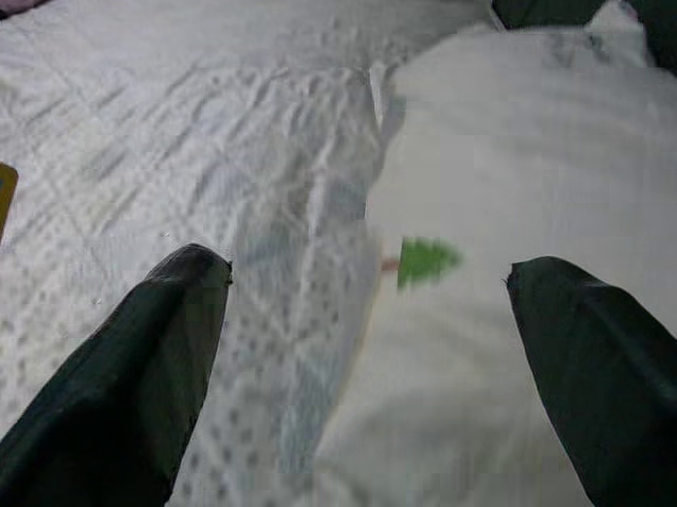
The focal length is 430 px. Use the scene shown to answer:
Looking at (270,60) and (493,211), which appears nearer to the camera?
(493,211)

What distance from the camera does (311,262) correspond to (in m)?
0.445

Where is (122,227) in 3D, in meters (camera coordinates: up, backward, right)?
(0.025, -0.462, -0.231)

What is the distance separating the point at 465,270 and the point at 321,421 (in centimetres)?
16.0

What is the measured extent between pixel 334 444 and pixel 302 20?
1.020 meters

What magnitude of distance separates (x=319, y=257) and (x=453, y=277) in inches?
8.14

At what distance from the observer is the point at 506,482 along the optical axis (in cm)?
23.0

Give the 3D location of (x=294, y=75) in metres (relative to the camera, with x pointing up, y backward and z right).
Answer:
(0.324, -0.793, -0.078)

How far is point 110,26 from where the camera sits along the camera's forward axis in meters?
0.928

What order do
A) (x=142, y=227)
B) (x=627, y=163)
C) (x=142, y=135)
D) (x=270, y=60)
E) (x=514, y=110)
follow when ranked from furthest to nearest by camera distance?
(x=270, y=60)
(x=142, y=135)
(x=142, y=227)
(x=514, y=110)
(x=627, y=163)

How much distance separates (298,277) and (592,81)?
31.3cm

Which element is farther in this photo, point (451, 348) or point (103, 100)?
point (103, 100)

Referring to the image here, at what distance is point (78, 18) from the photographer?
0.959 meters

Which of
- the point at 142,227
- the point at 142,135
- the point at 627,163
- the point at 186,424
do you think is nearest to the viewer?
the point at 186,424

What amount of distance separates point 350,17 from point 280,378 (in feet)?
3.284

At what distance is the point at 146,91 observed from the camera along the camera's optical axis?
2.323 ft

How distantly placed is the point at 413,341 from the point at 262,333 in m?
0.161

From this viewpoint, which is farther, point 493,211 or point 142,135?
point 142,135

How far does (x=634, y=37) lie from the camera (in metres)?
0.463

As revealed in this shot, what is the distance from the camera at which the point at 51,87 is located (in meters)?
0.703

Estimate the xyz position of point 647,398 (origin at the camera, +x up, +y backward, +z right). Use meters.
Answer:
(-0.021, -0.061, 0.044)

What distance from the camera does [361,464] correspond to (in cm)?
26.1

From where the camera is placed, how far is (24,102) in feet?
2.164
